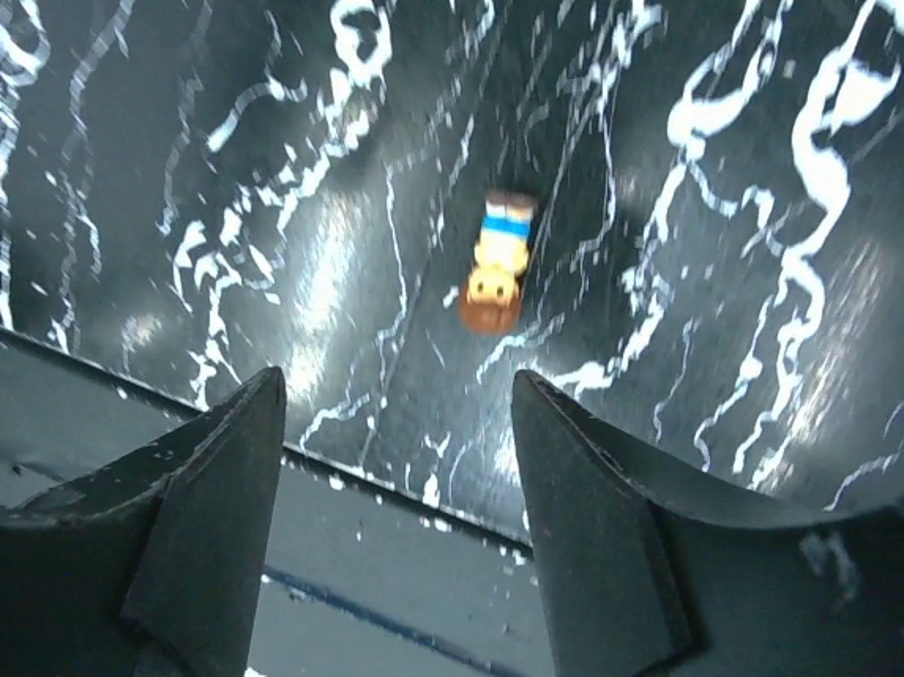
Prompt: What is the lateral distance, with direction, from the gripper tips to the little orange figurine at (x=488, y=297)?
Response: 3.2 cm to the right

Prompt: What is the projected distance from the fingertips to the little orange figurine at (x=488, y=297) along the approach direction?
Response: 6.5 cm

